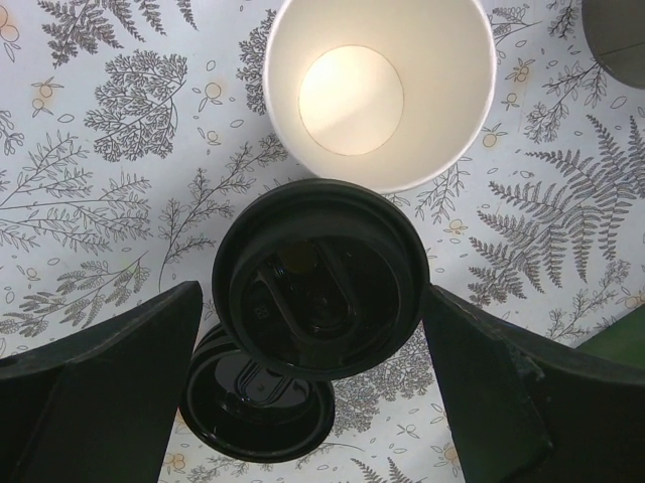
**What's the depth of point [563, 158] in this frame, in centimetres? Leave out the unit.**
25

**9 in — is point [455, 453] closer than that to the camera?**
No

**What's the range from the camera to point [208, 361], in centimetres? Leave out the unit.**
21

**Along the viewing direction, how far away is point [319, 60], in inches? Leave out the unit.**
9

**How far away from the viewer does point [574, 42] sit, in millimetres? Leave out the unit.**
233

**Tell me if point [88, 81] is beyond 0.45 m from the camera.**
No

